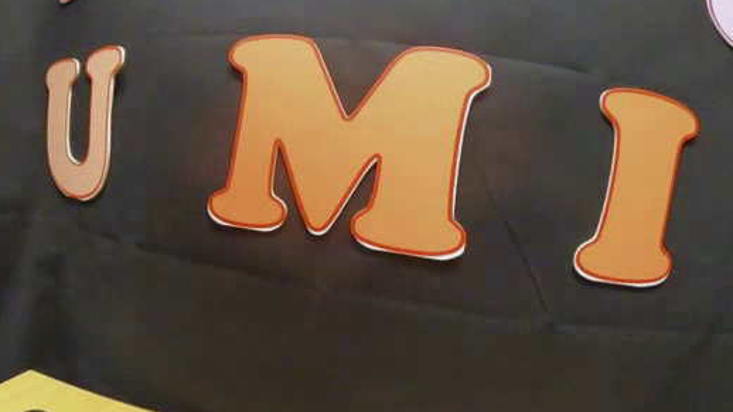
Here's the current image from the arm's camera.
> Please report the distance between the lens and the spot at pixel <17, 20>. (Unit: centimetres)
Around 53.6 centimetres.
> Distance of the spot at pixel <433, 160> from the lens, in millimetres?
About 514 millimetres from the camera.
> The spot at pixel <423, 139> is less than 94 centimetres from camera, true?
Yep
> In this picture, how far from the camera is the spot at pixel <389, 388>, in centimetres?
I'd say 56.6 centimetres.
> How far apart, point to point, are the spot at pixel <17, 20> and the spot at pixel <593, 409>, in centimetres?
About 115.1 centimetres.
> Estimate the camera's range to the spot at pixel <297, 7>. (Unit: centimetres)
The camera is 51.7 centimetres from the spot at pixel <297, 7>.
